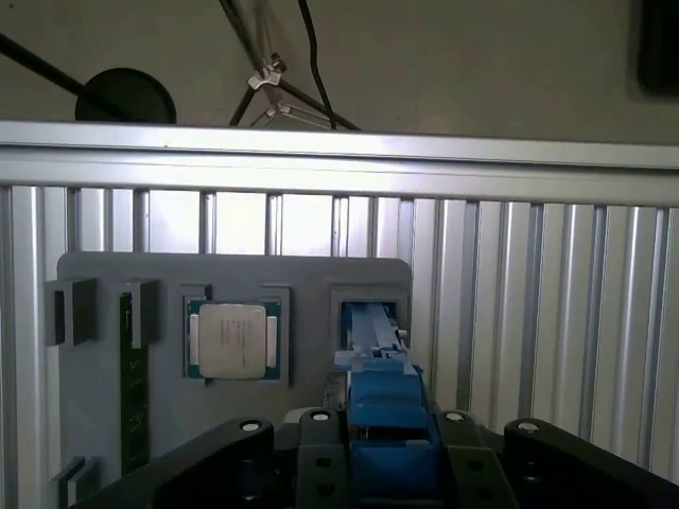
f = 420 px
Figure out whether point column 628, row 104 or point column 315, row 322 is nearer the camera.
Answer:
Point column 315, row 322.
How much greater is the camera distance to point column 21, row 109 than to point column 458, row 417? [cm]
Answer:
91.1 cm.
What's the distance from my viewpoint to point column 275, row 364? [cm]
Answer:
23.9 cm.
how far away is point column 30, row 221 from the camera in this shot
[cm]
Answer:
24.6 cm.
Determine whether point column 52, row 323 is located at a distance greater than 12 cm from the camera.
Answer:
Yep.
How far is point column 21, row 109 located from point column 275, row 364? [cm]
Answer:
117.0 cm.
